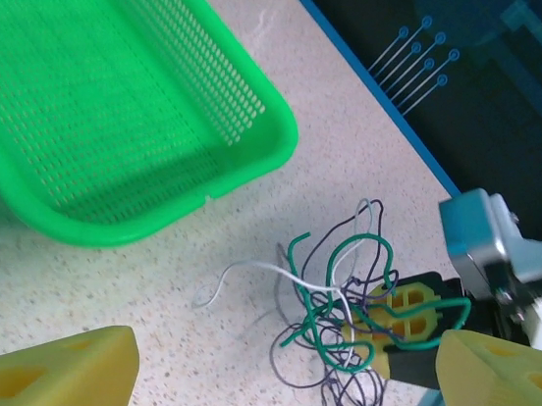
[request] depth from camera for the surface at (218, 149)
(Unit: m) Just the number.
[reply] 0.445
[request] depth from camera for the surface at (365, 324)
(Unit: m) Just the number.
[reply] 0.237
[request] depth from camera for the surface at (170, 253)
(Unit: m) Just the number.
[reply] 0.365
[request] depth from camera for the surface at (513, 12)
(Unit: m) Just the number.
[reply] 0.546
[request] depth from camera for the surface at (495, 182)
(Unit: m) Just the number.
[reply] 0.642
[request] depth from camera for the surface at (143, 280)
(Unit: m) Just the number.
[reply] 0.341
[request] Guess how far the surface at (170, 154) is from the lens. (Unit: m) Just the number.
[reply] 0.413
